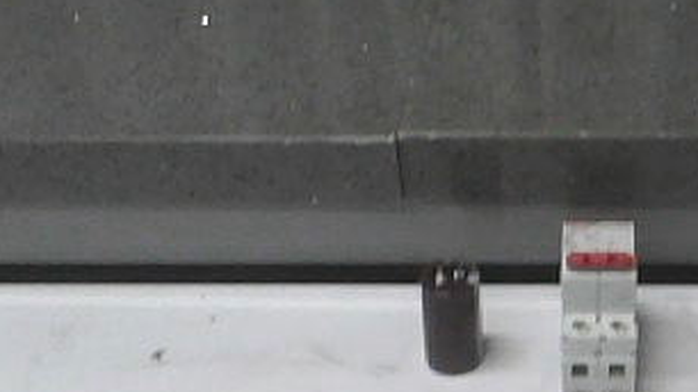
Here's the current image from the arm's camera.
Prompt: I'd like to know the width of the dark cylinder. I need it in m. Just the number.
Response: 0.027

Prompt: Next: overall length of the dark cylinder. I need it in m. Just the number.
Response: 0.056

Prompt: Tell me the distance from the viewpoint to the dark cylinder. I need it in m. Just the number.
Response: 0.543

